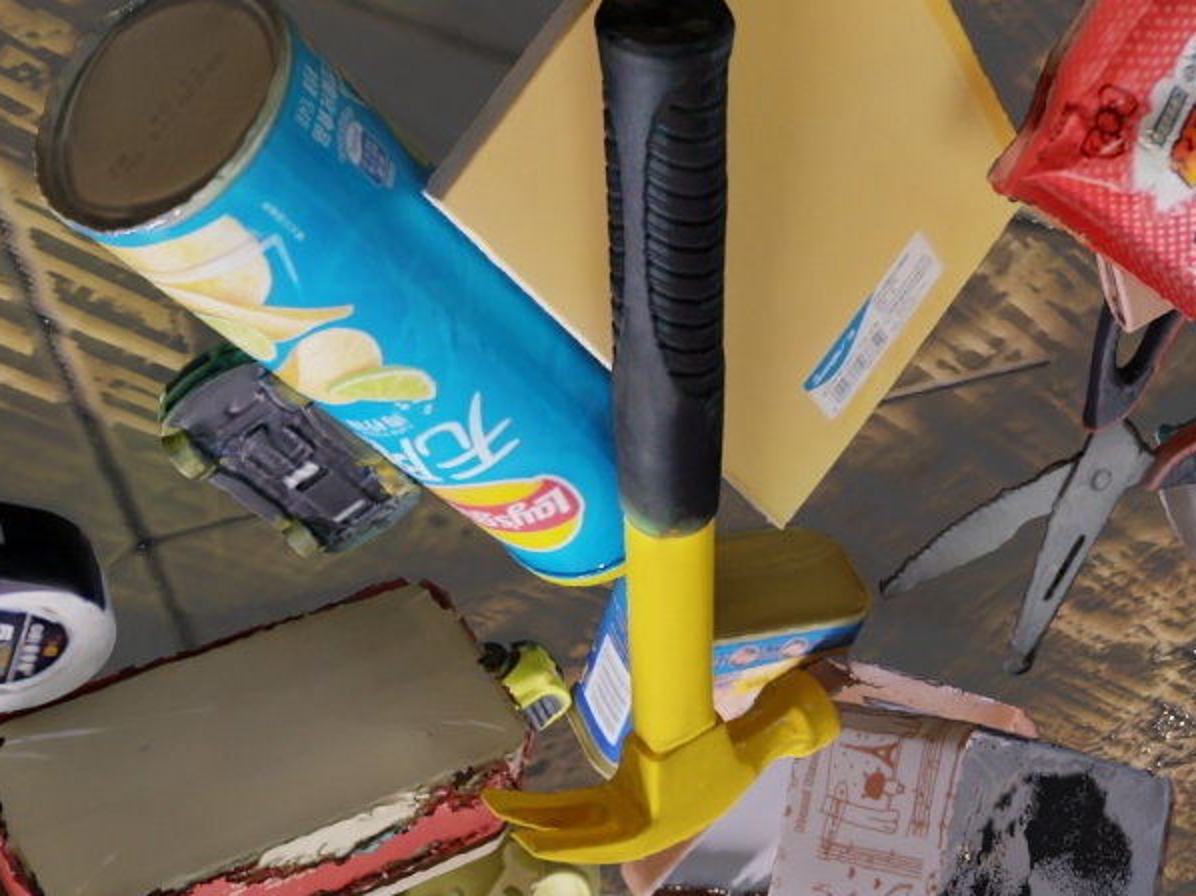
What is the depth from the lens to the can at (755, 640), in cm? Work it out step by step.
Edge pixels: (571, 721), (867, 585)
Physical span parallel to the image plane ≈ 12.6 cm
Apparent span = √((867 - 571)² + (721 - 585)²) = 326 px
Focal length ≈ 1840 px
Distance from the camera = focal length × physical span / apparent span = 1840 × 12.6 / 326 = 71.1 cm
